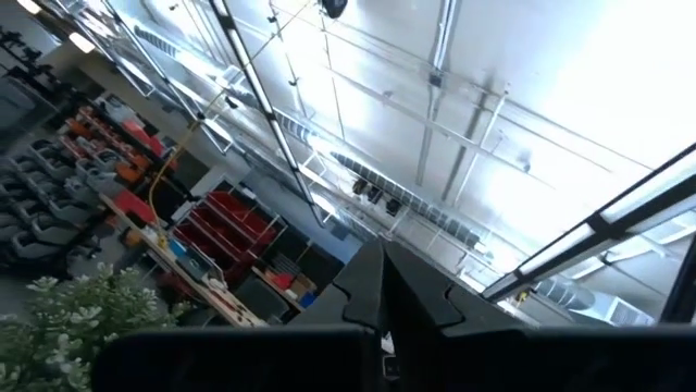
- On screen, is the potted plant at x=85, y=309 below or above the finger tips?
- The potted plant at x=85, y=309 appears below the finger tips in the picture.
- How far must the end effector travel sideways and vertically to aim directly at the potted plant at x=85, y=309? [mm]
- The move is 233 millimeters left and 131 millimeters down.
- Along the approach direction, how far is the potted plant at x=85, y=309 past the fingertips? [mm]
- Around 145 millimeters forward.
